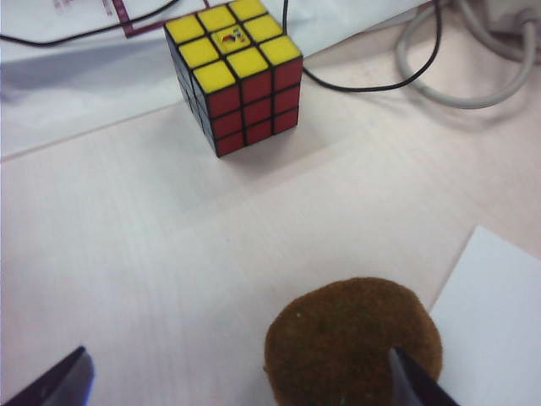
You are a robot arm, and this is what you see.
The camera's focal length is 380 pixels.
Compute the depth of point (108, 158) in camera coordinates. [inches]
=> 9.4
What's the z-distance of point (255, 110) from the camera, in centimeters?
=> 21.7
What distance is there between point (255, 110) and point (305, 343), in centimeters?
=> 13.0
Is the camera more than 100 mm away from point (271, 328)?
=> yes
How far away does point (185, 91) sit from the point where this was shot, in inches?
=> 9.4
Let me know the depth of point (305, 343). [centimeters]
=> 14.2
